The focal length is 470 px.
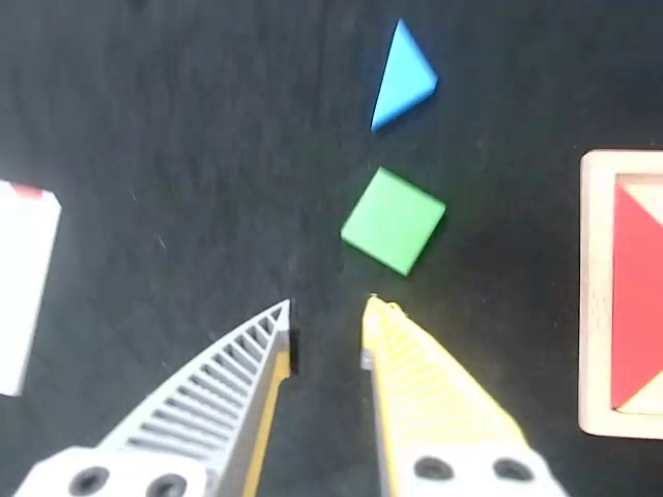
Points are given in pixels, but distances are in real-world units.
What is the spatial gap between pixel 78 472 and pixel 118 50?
8.94 inches

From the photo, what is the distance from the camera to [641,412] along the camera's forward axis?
0.197 meters

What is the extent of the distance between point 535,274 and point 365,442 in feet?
0.352

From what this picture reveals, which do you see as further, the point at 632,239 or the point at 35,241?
the point at 35,241

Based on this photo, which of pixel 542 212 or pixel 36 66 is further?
pixel 36 66

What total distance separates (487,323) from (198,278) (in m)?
0.136

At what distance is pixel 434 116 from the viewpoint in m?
0.220

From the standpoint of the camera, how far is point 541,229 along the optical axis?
212mm

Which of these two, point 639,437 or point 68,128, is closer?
point 639,437

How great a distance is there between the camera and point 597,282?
0.203 meters

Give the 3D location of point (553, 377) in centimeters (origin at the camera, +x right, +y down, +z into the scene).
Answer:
(10.2, 5.9, 20.7)

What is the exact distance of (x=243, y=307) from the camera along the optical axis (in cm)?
22.5

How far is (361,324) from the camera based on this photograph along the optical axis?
0.714 ft

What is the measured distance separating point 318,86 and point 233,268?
0.097m

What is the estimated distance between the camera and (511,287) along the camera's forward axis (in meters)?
0.211

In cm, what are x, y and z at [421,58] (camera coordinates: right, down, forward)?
(4.7, -8.7, 22.2)

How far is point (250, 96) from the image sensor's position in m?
0.231

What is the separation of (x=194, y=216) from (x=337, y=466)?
0.442 ft

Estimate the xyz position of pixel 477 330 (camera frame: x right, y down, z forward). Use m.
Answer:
(0.070, 0.039, 0.212)

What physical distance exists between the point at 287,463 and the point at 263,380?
0.138 meters

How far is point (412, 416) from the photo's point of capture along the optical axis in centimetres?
8.6
